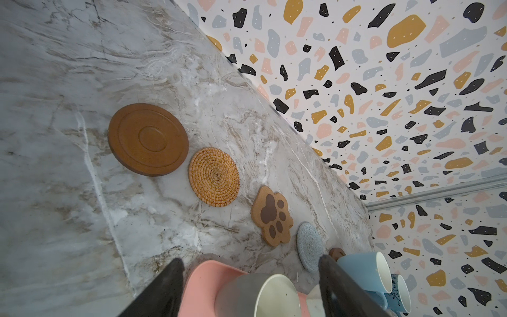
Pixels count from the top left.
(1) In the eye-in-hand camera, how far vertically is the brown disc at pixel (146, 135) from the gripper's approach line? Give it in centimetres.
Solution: Jog 0.7 cm up.
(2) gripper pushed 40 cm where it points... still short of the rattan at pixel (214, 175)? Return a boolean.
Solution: false
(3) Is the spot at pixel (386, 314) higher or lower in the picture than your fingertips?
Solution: The spot at pixel (386, 314) is lower in the picture.
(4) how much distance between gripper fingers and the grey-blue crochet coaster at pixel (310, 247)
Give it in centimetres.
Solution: Distance is 40.5 cm.
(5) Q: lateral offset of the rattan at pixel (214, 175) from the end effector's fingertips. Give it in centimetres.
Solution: Estimate: 6.3 cm to the left.
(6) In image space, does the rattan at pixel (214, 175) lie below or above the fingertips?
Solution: In the photo, the rattan at pixel (214, 175) is above the fingertips.
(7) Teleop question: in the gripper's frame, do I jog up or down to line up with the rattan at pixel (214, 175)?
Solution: It's down in the gripper's frame.
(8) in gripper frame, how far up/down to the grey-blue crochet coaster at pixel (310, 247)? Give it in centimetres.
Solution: Go 27.8 cm down.
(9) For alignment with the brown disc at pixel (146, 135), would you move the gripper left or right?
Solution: For the brown disc at pixel (146, 135), it's left.
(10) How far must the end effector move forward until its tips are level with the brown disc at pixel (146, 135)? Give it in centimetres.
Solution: 20.0 cm forward.
